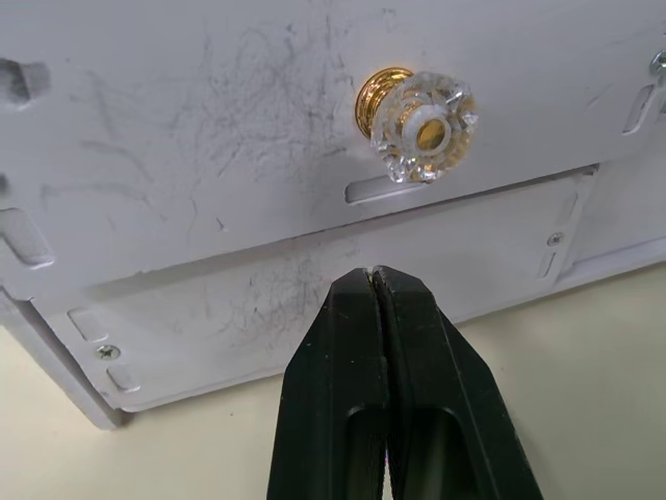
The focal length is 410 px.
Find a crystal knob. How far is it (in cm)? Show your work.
Location: (417, 119)
Edges: (358, 125), (475, 125)
Span in the image = 475 − 358 = 117 px
Actual span ≈ 2.1 cm
Distance = focal length × actual span / span in the image = 410 × 2.1 / 117 = 7.4 cm
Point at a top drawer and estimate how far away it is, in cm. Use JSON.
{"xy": [188, 132], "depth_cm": 7.0}
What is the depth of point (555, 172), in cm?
9.9
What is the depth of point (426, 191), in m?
0.090
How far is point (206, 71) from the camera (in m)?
0.066
